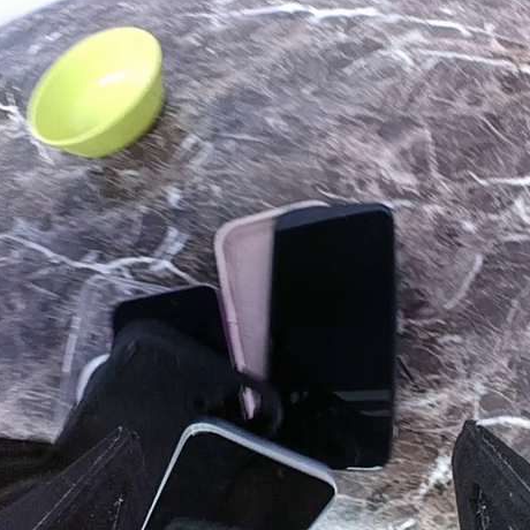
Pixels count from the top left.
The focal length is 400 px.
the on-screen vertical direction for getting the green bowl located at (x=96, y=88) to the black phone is down
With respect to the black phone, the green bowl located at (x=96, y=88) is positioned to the left in the frame.
